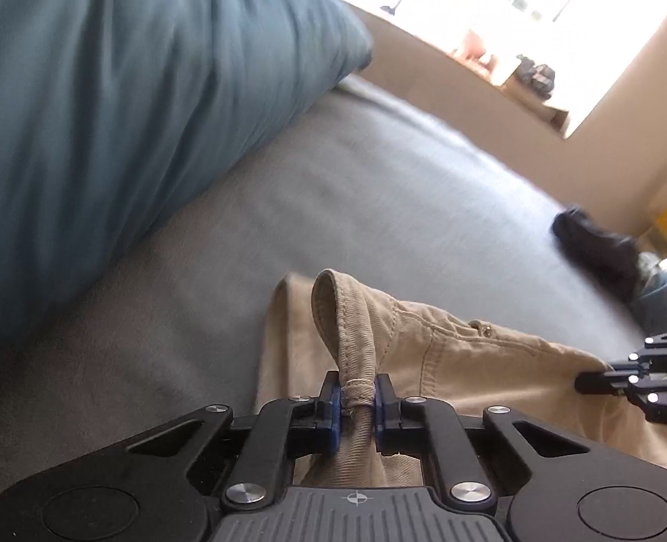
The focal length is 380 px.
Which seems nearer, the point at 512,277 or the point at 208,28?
the point at 208,28

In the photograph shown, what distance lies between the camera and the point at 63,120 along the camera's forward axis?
10.4 centimetres

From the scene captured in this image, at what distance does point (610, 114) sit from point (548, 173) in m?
0.438

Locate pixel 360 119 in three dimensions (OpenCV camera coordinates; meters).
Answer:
(0.040, -0.242, 0.574)

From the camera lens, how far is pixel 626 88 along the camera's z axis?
117.5 cm

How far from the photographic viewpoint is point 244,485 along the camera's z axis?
6.5 centimetres

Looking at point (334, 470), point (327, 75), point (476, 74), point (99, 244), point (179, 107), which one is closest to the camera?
point (334, 470)

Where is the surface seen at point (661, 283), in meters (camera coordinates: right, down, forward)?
(0.707, 0.015, 0.600)

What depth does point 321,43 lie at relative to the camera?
403mm

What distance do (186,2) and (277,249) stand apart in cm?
18.7

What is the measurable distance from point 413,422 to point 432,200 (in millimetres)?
418

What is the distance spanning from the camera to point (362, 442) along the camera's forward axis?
0.132 metres

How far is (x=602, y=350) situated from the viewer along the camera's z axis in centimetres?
44.4

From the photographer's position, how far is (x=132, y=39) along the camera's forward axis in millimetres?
130

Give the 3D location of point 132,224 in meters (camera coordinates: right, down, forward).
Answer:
(-0.100, -0.024, 0.170)

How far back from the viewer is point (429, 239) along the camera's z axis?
0.405 m

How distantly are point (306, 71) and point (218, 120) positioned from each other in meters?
0.196

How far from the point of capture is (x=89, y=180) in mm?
126

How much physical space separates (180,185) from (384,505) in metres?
0.195

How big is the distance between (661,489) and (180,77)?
237 mm

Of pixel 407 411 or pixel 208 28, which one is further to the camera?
pixel 208 28

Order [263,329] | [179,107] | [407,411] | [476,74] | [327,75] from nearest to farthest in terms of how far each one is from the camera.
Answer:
1. [407,411]
2. [179,107]
3. [263,329]
4. [327,75]
5. [476,74]

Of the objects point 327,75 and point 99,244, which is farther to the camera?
point 327,75
